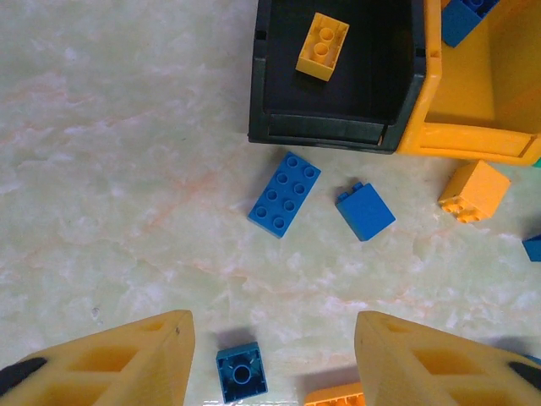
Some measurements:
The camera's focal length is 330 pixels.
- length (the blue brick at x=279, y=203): 6.4 centimetres
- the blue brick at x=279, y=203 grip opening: 3.1 centimetres
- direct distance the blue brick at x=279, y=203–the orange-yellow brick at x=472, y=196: 15.7 centimetres
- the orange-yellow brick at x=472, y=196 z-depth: 26.7 centimetres
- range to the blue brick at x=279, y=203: 26.5 centimetres
